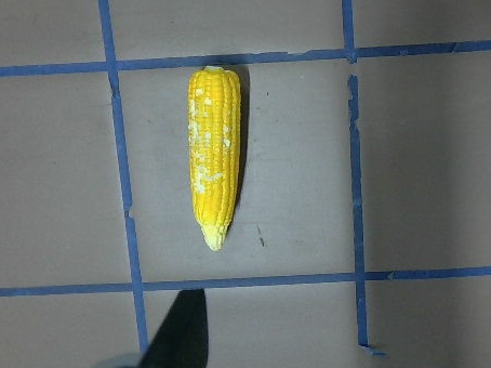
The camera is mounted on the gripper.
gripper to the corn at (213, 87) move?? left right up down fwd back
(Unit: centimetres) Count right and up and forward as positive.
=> [-10.9, +5.2, +30.6]
